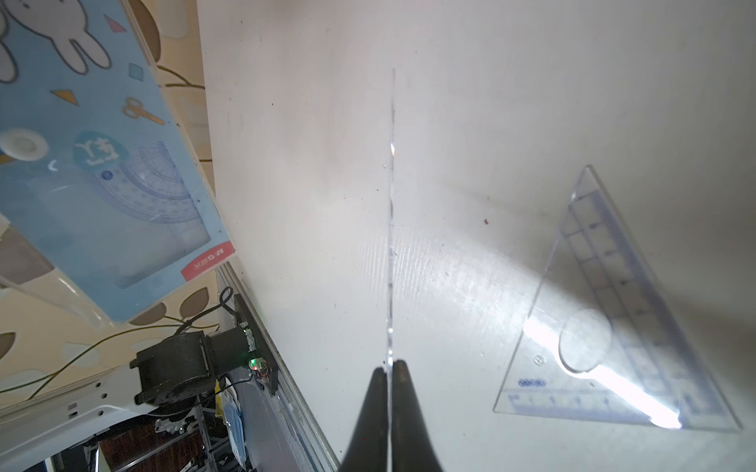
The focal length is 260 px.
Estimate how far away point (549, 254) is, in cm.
10.7
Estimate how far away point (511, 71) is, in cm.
10.5
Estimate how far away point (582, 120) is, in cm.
9.2
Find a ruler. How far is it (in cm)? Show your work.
Position in the image: (604, 362)
Endpoints: (500, 390), (662, 298)
Size in the image = sqrt((662 - 500)^2 + (390 - 298)^2) = 186 px
Physical size ≈ 7.7 cm
Distance = focal length * physical size / size in the image = 260 * 7.7 / 186 = 10.8 cm
